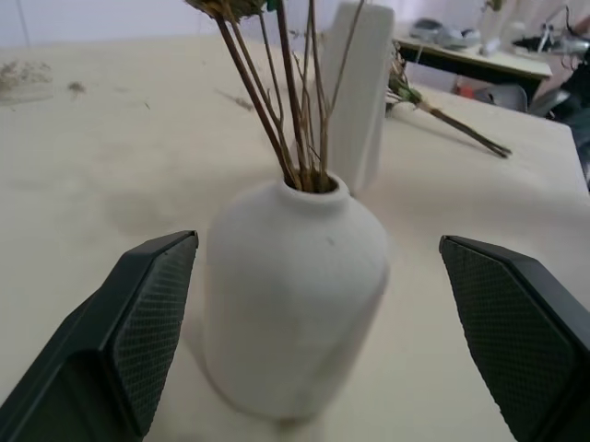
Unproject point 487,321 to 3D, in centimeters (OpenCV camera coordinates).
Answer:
(4.3, 2.2, 7.9)

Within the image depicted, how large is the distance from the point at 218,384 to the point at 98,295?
10.8cm

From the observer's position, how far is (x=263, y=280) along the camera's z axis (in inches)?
4.52

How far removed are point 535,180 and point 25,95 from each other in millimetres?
598

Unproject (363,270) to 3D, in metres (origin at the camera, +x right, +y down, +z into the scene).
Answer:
(0.023, 0.015, 0.119)

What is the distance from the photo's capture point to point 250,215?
0.123 metres

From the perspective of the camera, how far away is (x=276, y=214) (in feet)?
0.391

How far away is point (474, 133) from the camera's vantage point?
495 millimetres

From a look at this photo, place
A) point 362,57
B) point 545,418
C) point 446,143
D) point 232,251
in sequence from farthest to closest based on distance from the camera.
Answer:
point 446,143, point 362,57, point 232,251, point 545,418

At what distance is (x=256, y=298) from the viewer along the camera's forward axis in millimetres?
117

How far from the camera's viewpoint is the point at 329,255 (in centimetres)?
11.6

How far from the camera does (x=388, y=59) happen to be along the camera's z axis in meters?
0.268

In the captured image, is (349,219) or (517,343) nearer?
(517,343)

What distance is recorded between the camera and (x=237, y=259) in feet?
0.390

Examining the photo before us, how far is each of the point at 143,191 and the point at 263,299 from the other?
0.212 m

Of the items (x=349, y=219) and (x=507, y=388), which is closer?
(x=507, y=388)

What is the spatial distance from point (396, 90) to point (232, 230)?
0.499m

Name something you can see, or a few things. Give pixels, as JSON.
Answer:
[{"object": "stems", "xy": [294, 110]}]
